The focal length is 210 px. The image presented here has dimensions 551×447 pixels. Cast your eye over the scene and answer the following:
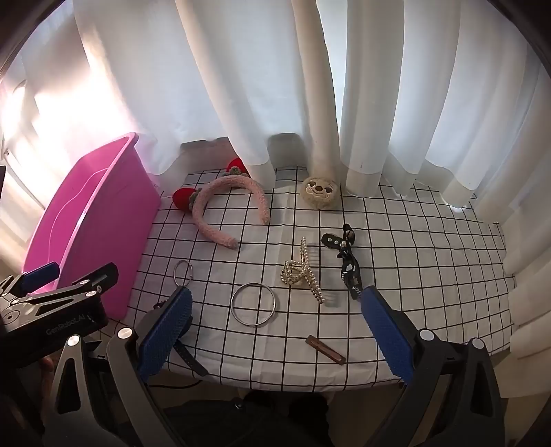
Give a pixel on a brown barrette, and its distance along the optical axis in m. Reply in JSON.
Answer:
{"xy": [325, 350], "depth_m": 0.267}

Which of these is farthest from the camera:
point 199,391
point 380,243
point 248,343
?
point 199,391

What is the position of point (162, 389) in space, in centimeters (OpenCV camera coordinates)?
(-62.3, 83.4, 78.4)

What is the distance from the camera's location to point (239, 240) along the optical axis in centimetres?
37.9

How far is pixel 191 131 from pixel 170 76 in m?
0.142

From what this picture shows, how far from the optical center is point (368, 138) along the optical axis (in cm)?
28.5

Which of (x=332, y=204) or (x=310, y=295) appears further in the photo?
(x=332, y=204)

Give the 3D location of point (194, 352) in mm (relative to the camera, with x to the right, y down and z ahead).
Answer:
(-132, 187, 279)

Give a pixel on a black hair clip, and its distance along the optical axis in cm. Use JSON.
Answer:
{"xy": [344, 261], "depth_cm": 33.8}

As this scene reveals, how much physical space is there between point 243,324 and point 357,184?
1.057 feet

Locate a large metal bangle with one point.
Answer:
[254, 303]

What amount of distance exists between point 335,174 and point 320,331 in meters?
0.276

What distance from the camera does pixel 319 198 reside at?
371 mm

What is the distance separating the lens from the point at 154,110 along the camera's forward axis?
1.021 ft

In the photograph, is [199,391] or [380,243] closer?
[380,243]

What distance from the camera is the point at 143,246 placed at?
1.259 ft

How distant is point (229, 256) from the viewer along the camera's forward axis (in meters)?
0.365

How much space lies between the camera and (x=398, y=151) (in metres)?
0.352

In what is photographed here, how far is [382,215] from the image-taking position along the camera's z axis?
38.2cm

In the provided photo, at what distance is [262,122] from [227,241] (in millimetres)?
236
